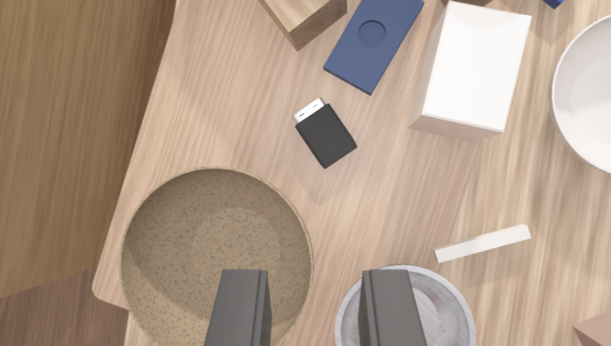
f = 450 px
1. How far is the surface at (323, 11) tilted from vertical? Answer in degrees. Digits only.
0
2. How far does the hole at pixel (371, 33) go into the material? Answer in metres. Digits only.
0.005
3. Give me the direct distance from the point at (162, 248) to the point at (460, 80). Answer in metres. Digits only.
0.230
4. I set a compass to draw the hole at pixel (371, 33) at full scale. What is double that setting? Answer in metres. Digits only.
0.020
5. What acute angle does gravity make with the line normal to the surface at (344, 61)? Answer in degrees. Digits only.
0
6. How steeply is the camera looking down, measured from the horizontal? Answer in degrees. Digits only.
84
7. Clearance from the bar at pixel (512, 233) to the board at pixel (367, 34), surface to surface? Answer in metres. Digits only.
0.120
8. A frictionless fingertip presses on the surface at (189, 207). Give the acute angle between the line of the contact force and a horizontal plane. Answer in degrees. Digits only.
42
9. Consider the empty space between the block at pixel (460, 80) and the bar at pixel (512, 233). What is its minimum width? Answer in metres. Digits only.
0.065
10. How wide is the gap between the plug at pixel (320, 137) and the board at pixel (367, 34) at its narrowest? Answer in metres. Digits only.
0.020
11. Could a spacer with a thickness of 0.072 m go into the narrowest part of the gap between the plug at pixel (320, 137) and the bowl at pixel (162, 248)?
No.
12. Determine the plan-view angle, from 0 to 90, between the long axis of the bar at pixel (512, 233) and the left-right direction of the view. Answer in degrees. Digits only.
16
